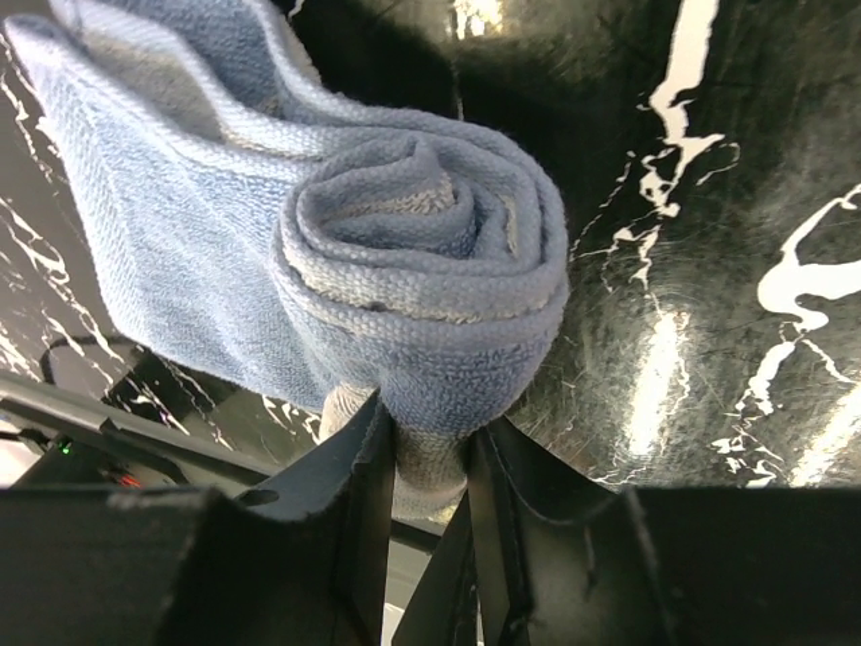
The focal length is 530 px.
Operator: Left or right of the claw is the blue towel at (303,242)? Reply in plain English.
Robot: For the blue towel, it's left.
